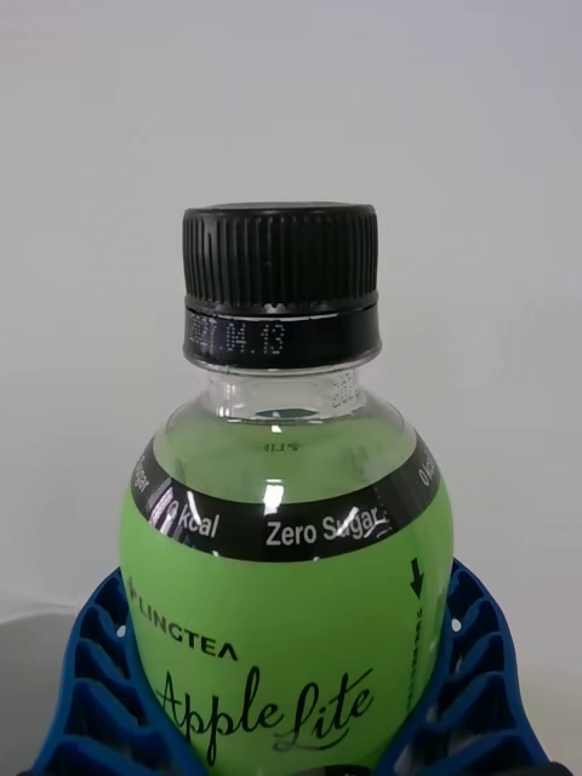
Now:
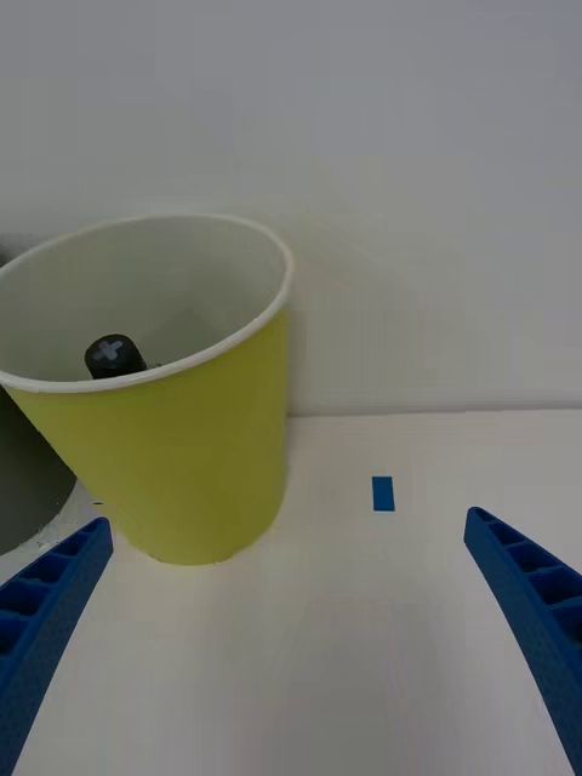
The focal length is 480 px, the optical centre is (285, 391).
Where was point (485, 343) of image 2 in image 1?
out of view
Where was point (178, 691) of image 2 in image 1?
out of view
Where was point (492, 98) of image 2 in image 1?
out of view
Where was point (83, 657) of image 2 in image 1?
out of view
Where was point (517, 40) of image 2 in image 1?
out of view
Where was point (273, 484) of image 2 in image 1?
out of view
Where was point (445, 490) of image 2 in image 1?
out of view
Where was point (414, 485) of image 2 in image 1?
out of view
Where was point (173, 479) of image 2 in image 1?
out of view
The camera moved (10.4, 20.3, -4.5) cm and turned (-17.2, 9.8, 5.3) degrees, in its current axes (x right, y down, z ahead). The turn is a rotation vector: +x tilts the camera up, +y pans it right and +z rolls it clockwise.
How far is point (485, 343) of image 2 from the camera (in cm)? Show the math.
In image 1: out of view, so can't triangulate
Estimated depth: about 45.0 cm
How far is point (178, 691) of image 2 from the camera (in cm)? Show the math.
In image 1: out of view, so can't triangulate
Estimated depth: about 33.1 cm
